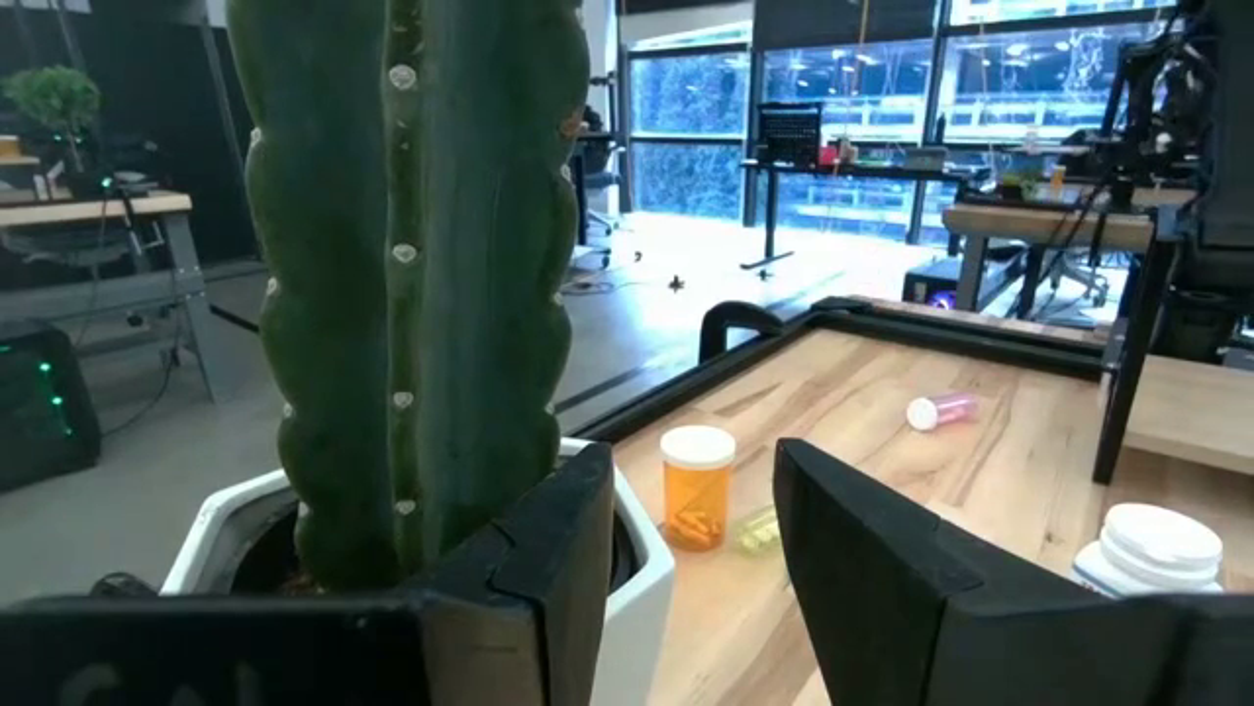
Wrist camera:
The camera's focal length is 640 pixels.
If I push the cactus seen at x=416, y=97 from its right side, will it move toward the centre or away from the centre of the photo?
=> away from the centre
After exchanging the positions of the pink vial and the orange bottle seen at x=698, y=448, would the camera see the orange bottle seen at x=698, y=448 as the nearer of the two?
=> no
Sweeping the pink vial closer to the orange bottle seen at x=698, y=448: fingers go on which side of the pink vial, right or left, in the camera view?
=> right
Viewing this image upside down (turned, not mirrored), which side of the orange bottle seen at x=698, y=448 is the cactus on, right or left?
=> right
